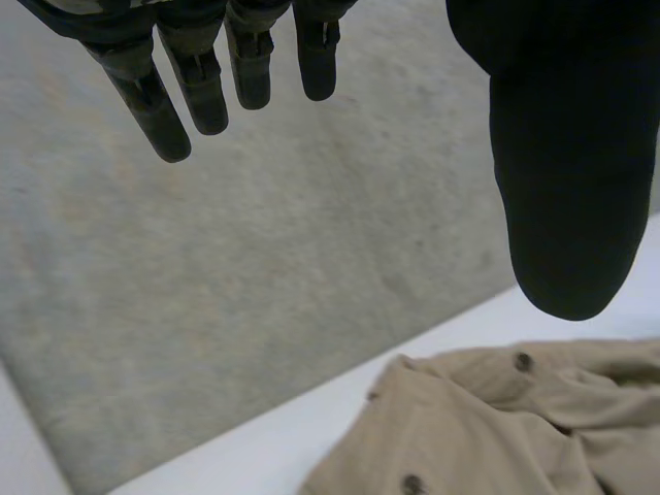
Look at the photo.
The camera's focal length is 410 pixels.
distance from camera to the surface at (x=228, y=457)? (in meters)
0.594 m
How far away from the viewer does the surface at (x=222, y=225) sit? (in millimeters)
639 mm
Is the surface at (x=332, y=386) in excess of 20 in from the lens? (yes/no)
yes
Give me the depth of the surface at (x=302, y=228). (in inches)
26.3 in
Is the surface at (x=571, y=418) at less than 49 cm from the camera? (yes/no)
yes
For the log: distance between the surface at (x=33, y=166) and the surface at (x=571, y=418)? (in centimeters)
72.0 cm
